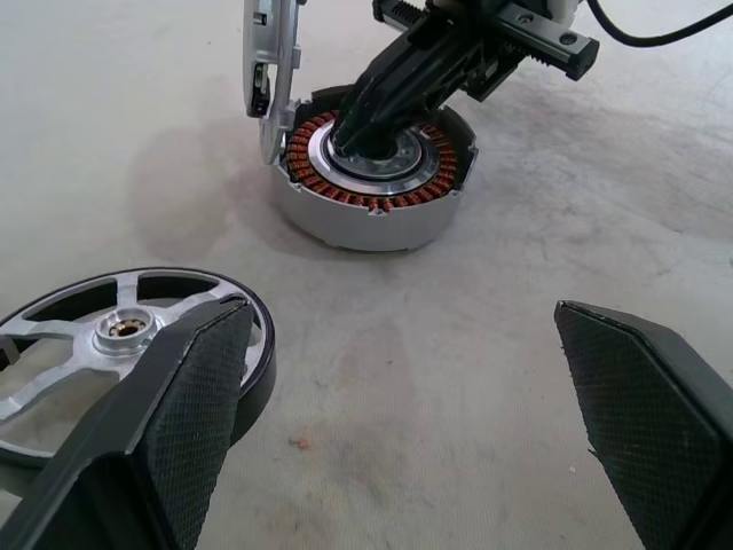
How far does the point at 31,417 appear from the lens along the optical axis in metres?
0.136

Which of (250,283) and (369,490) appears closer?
(369,490)

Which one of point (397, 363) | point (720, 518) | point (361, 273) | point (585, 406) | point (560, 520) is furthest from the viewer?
point (361, 273)

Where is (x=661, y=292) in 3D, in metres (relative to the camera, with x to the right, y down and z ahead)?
(0.129, 0.007, 0.194)

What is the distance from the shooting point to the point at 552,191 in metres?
0.229

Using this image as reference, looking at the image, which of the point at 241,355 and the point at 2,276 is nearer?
the point at 241,355

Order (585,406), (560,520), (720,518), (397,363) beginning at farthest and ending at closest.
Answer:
1. (397,363)
2. (560,520)
3. (585,406)
4. (720,518)

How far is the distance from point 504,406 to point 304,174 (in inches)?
4.71

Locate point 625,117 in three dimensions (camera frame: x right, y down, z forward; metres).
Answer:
(0.166, -0.101, 0.283)

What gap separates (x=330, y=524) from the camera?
0.420ft

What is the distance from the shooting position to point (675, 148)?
26.6 cm

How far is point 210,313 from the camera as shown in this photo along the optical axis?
3.42 inches

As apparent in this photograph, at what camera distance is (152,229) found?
7.49 inches

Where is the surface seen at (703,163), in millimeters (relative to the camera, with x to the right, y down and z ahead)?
(199, -67, 260)

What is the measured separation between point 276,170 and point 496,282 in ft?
0.338

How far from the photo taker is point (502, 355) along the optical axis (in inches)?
6.58

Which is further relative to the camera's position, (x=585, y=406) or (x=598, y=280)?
(x=598, y=280)

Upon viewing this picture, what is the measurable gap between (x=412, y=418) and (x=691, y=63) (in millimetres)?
369

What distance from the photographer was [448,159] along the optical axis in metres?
0.203

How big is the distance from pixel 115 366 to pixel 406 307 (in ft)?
0.332

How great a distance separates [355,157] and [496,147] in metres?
0.095

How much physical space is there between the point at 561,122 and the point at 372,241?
0.167 m

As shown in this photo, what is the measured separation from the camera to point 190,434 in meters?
0.070
